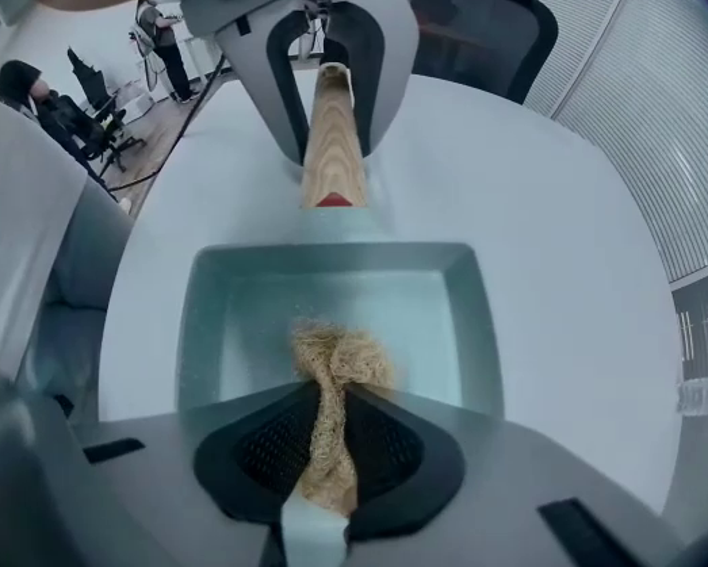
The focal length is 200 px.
closer to camera: the surface at column 379, row 397 or the surface at column 414, row 353?
the surface at column 379, row 397
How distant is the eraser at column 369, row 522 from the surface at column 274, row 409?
I can't spot any eraser.
Find a fibre scrubber. Give the pixel, then the depth in m.
column 339, row 349, 0.112 m
